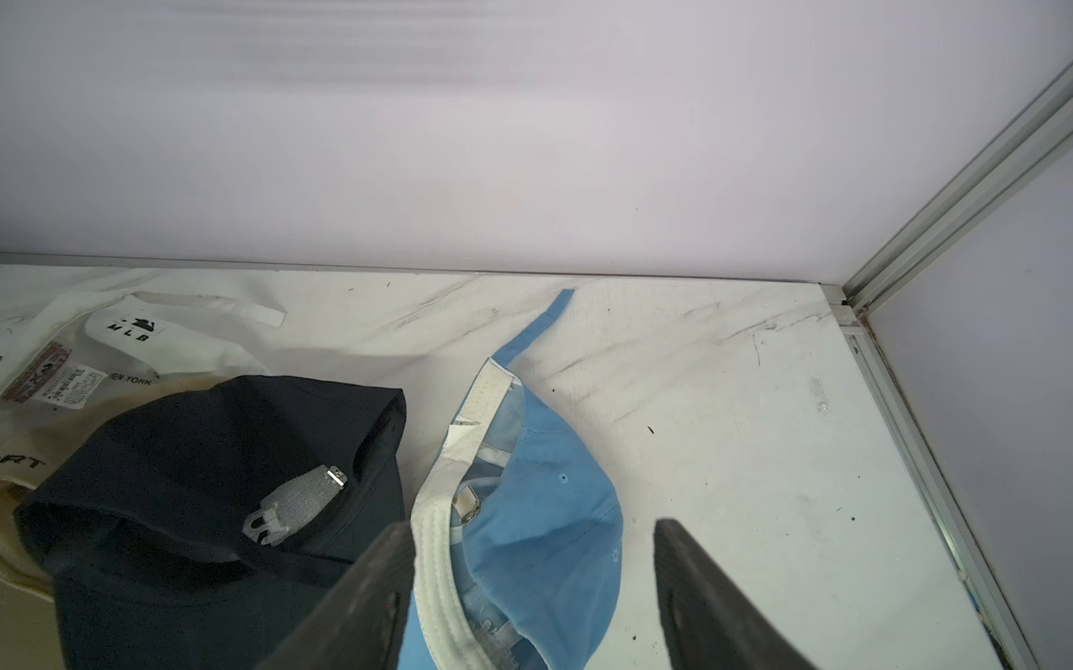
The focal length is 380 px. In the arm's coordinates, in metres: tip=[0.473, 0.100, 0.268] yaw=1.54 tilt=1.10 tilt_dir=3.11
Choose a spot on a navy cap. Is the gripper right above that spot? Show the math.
Navy cap: at (202, 452)
Spot straight below the gripper: (531, 590)
Offset right in the image ≈ -0.250 m
Offset up in the image ≈ 0.080 m
Image right, in the arm's axes = (cos(yaw), sin(yaw)) = (cos(1.54), sin(1.54)) = (0.031, 1.000)
Image up, in the arm's axes = (-sin(yaw), cos(yaw)) = (-1.000, 0.031)
Move = offset right * image right + offset up * image up = -0.250 * (0.031, 1.000) + 0.080 * (-1.000, 0.031) = (-0.088, -0.248) m
New position = tip + move = (0.473, 0.100) + (-0.088, -0.248) = (0.385, -0.148) m
Distance to move = sqrt((-0.088)^2 + (-0.248)^2) = 0.263 m
Lined up (within 0.02 m)? 0.263 >= 0.02, so no
